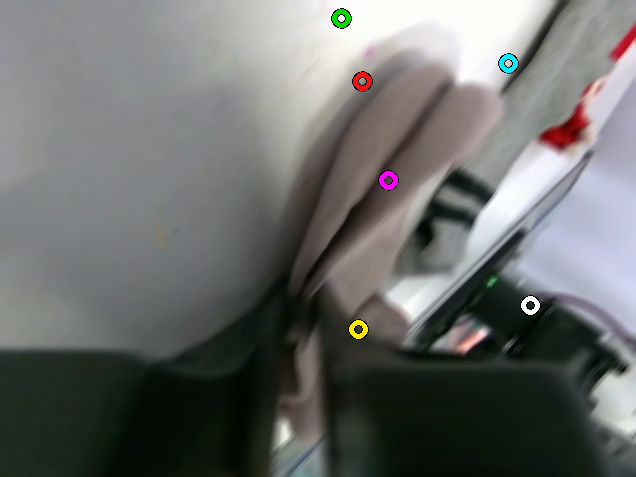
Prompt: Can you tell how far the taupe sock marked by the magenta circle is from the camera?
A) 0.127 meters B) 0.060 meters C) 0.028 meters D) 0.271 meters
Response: A) 0.127 meters

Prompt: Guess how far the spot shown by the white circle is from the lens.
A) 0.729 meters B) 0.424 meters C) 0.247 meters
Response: B) 0.424 meters

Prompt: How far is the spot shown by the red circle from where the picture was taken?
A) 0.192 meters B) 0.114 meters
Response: B) 0.114 meters

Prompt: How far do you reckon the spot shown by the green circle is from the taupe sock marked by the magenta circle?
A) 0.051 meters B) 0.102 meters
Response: A) 0.051 meters

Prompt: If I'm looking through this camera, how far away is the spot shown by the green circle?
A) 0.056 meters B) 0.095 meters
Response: B) 0.095 meters

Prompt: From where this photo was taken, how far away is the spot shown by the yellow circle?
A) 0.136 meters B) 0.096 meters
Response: B) 0.096 meters

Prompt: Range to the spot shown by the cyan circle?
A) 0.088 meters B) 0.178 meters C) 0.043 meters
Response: B) 0.178 meters

